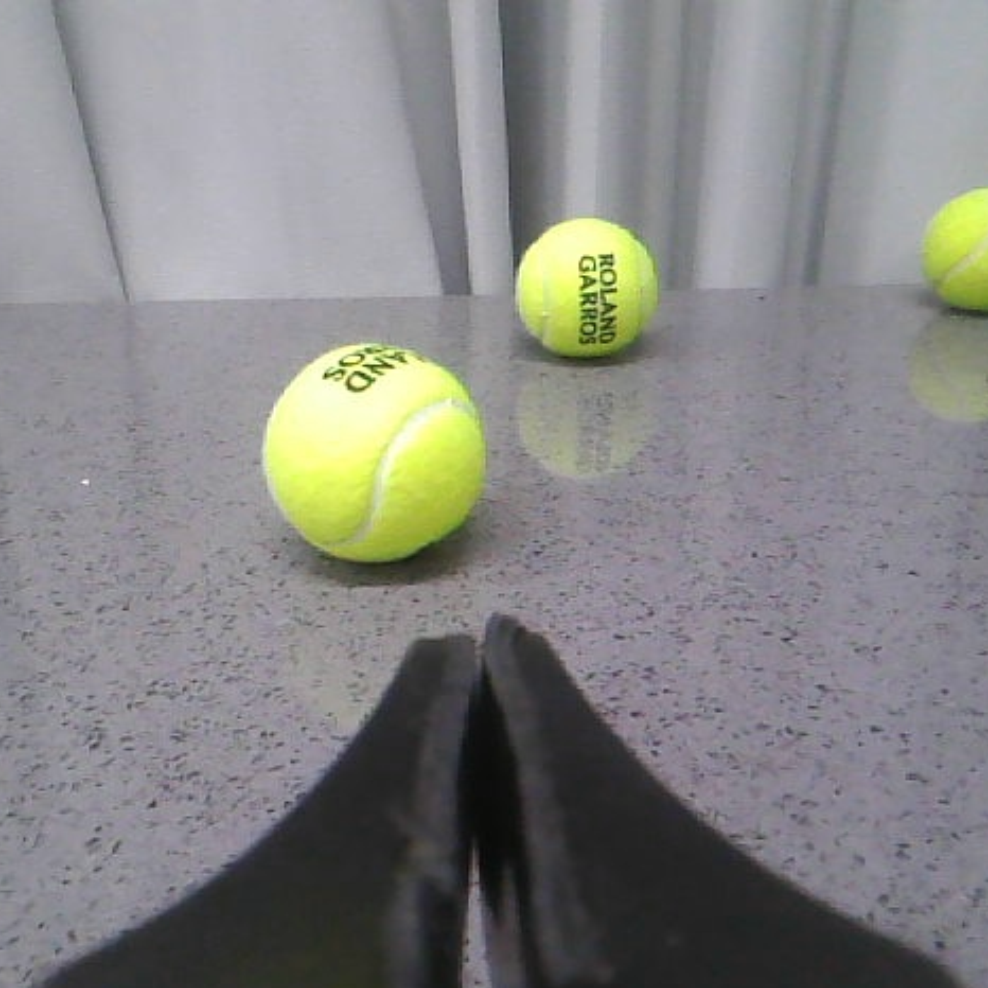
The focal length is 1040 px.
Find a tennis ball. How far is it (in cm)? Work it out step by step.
Location: (374, 435)
Endpoints: (263, 452), (484, 452)
Apparent size = 484 − 263 = 221 px
Actual size ≈ 6.7 cm
Depth = focal length × actual size / apparent size = 1040 × 6.7 / 221 = 31.5 cm
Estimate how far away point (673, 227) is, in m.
0.639
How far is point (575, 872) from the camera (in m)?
0.070
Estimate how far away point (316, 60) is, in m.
0.592
